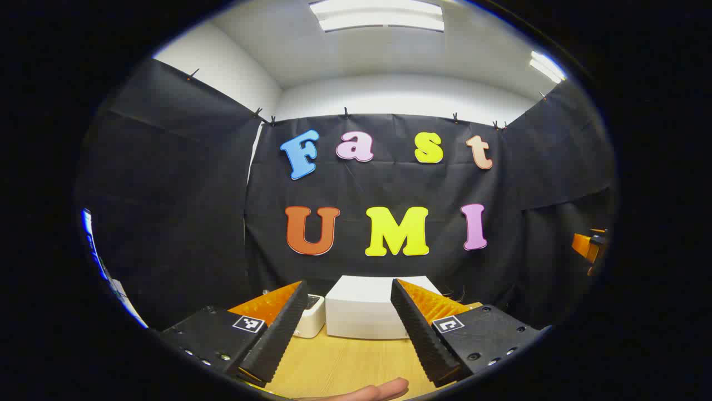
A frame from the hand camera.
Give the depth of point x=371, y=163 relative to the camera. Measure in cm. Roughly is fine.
Depth: 99cm.
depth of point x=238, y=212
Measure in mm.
887mm.
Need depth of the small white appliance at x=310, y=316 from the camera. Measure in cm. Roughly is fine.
It's about 49cm away.
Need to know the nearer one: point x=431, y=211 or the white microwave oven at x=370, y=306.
The white microwave oven at x=370, y=306 sits closer.
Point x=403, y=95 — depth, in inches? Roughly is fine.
About 57in from the camera.
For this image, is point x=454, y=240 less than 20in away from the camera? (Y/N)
N.
